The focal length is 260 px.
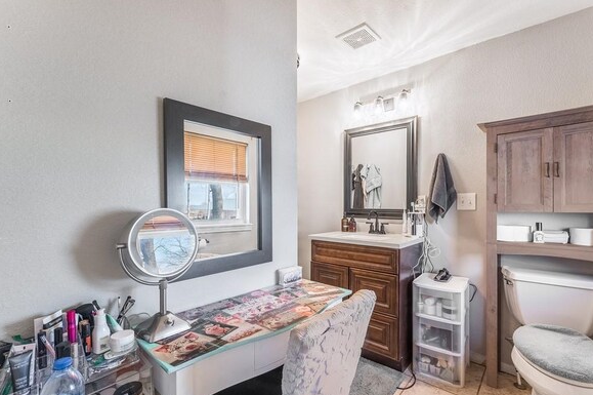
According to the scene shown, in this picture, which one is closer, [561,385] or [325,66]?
[561,385]

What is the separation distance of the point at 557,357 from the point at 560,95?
1.61 meters

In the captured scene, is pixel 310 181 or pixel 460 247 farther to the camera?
pixel 310 181

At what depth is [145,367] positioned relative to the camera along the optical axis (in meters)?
0.90

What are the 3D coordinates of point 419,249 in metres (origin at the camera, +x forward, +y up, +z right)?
(2.16, -0.44, 1.03)

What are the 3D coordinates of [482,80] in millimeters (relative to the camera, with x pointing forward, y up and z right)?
(1998, 902, 1447)

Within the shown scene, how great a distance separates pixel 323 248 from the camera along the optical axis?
7.51ft

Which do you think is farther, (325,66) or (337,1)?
(325,66)

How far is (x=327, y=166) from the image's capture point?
293 centimetres

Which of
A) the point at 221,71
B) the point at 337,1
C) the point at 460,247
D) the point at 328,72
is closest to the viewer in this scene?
the point at 221,71

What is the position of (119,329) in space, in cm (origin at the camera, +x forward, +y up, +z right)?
(90, -44, -58)

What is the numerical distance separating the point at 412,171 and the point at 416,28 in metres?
1.07

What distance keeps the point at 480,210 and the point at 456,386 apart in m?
1.25

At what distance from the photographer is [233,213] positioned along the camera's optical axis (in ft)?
4.45

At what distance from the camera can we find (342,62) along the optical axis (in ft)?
7.57

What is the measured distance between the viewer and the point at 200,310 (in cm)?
117

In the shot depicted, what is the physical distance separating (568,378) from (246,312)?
4.85ft

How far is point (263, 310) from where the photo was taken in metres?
1.17

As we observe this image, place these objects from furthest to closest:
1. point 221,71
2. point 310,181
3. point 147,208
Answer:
1. point 310,181
2. point 221,71
3. point 147,208

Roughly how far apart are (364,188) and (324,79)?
3.77 feet

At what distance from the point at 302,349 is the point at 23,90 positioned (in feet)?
3.67

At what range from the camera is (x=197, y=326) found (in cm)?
102

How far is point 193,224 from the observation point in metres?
1.11
